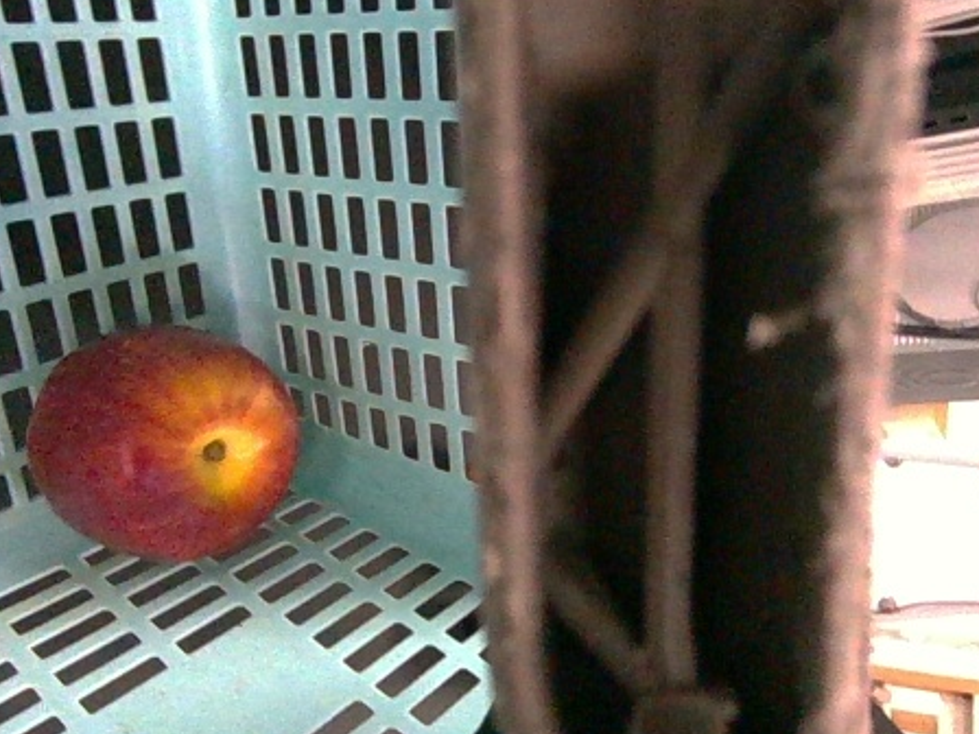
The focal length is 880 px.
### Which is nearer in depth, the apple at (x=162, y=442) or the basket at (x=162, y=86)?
apple

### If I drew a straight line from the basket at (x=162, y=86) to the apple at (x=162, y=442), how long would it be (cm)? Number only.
12.8

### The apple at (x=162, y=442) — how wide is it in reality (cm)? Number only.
7.5

